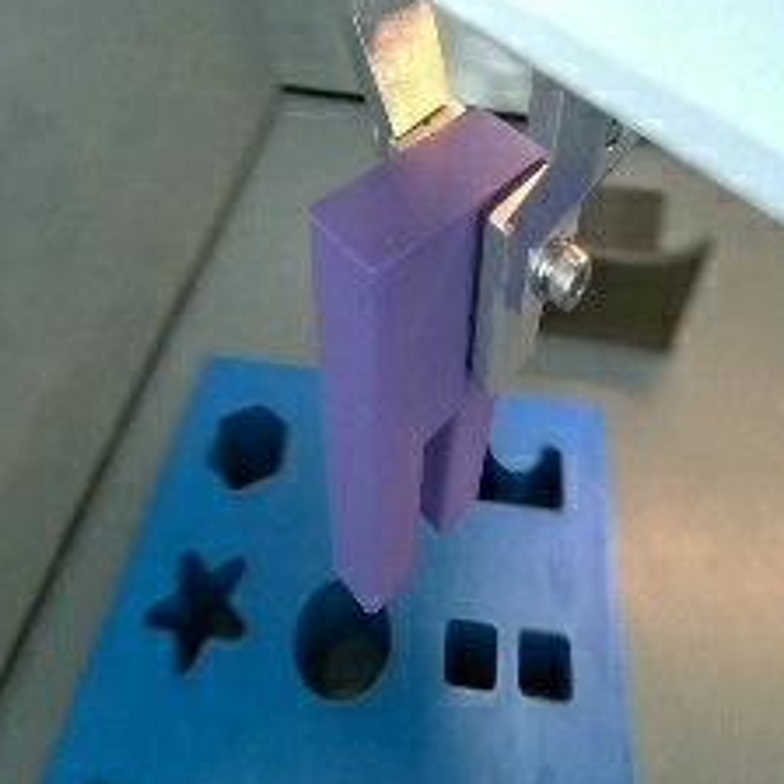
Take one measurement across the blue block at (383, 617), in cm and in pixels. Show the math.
Actual size ≈ 22.9 cm
Edges: (106, 617), (614, 617)
Apparent size = 614 − 106 = 508 px
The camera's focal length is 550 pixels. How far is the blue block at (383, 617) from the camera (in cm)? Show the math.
Depth = focal length × actual size ÷ apparent size = 550 × 22.9 ÷ 508 = 24.8 cm
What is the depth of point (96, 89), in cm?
34.7
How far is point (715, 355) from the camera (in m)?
0.406
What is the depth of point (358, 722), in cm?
22.5
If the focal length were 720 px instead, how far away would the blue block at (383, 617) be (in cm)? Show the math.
Depth = focal length × actual size ÷ apparent size = 720 × 22.9 ÷ 508 = 32.5 cm
